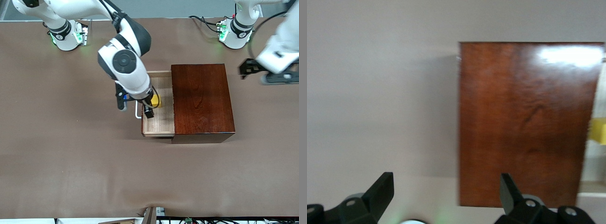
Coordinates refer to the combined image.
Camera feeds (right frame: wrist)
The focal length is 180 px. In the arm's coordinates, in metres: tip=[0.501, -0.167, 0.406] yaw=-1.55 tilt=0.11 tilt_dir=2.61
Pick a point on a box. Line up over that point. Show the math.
Box: at (599, 130)
Where the gripper would land: (458, 127)
Error right in the picture ≈ 0.319 m
Error up in the picture ≈ -0.027 m
Picture right, in the arm's axes = (cos(yaw), sin(yaw)) = (cos(-1.55), sin(-1.55)) = (0.021, -1.000)
Picture up, in the arm's axes = (-sin(yaw), cos(yaw)) = (1.000, 0.021)
Move = error right · picture right + error up · picture up = 0.319 · (0.021, -1.000) + (-0.027) · (1.000, 0.021) = (-0.020, -0.320) m
New position = tip + move = (0.501, -0.167) + (-0.020, -0.320) = (0.481, -0.487) m
Distance to move = √((-0.020)² + (-0.320)²) = 0.321 m
Lined up to begin with (within 0.02 m)? 0.321 ≥ 0.02, so no
